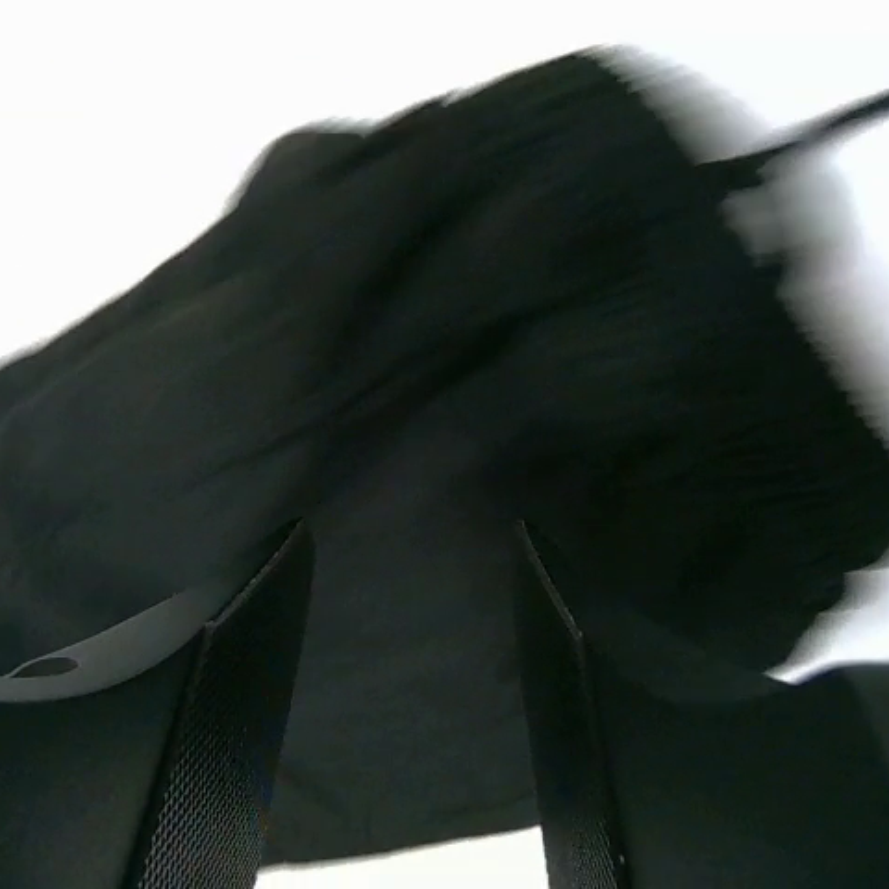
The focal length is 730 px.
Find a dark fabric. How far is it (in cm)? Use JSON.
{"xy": [482, 310], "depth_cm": 18.6}
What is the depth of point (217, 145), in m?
0.227
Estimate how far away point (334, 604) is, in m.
0.231
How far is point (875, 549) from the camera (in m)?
0.194
